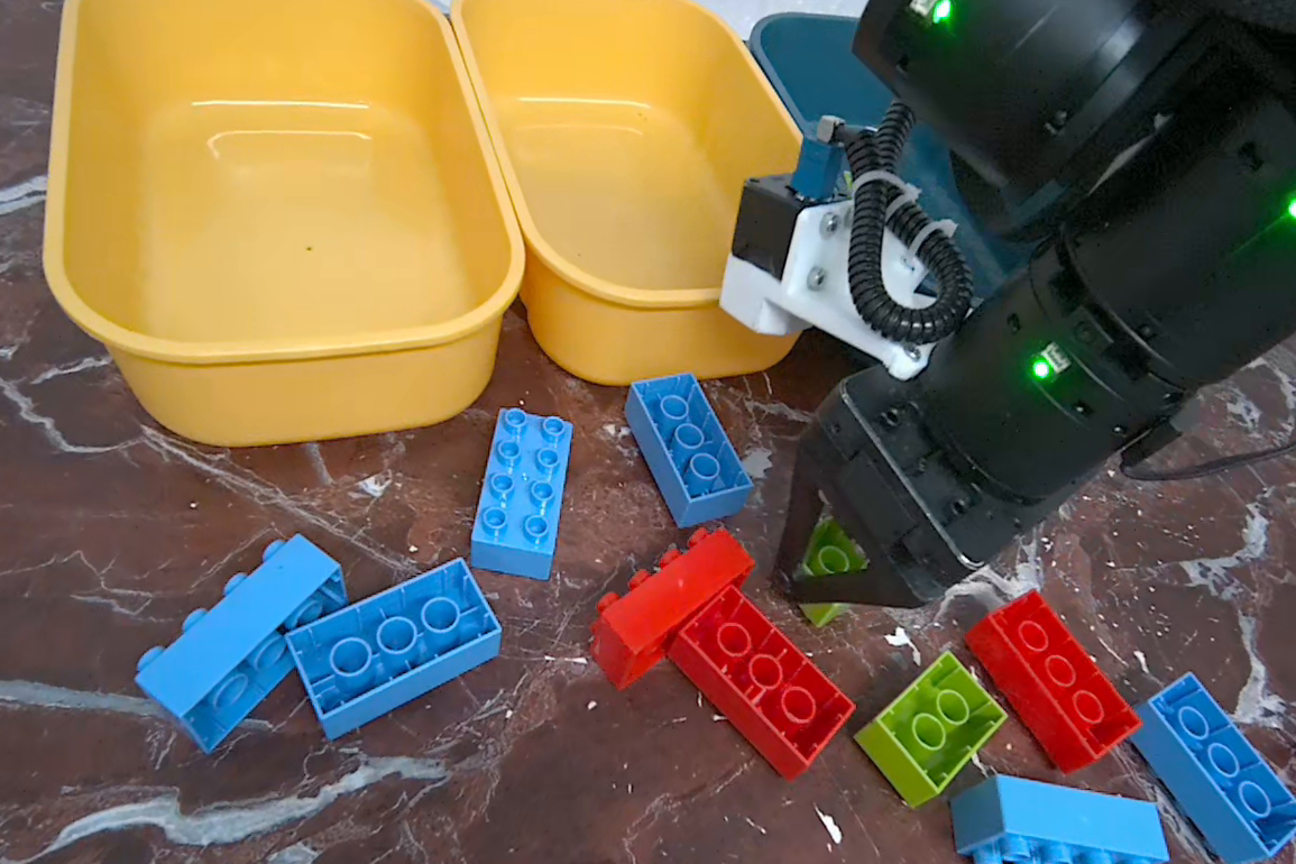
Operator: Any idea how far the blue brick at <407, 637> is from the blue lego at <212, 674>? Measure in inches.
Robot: 2.4 inches
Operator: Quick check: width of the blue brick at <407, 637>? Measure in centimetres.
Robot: 3.8 centimetres
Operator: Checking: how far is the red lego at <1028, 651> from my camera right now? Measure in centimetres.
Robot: 31.5 centimetres
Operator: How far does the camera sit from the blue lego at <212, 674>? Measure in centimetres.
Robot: 23.0 centimetres
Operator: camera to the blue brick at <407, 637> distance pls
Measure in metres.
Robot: 0.266 metres
